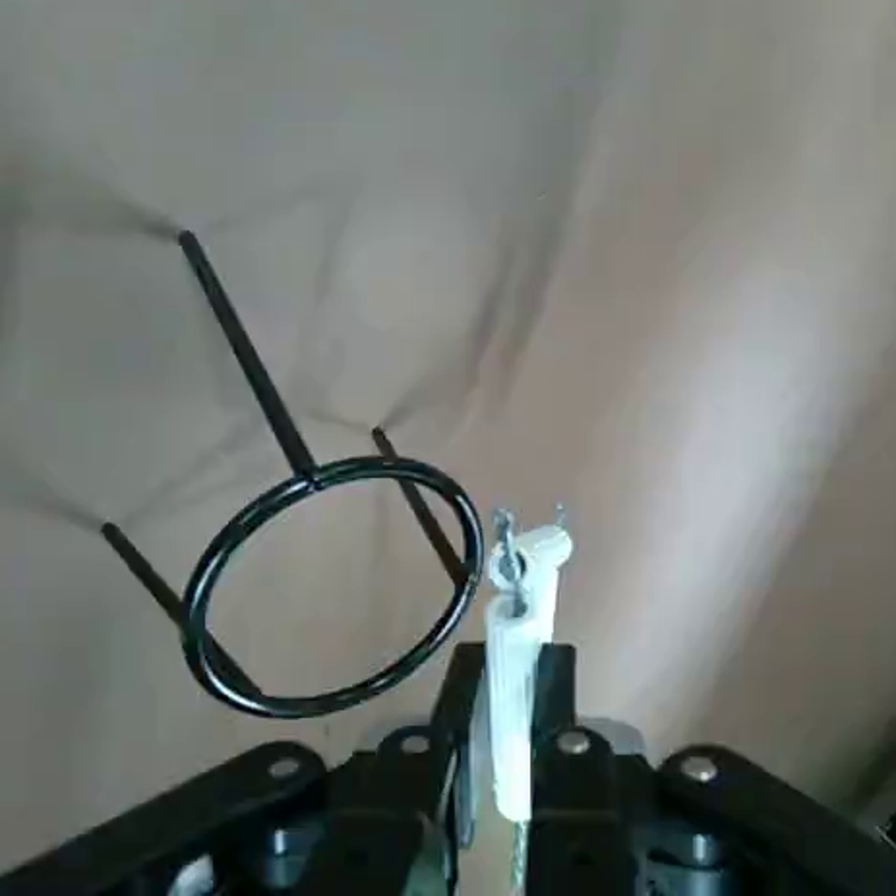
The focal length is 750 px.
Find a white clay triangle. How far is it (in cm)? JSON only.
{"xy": [513, 637], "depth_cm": 14.3}
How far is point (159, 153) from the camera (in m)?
0.233
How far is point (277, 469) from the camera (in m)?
0.308
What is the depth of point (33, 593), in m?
0.274
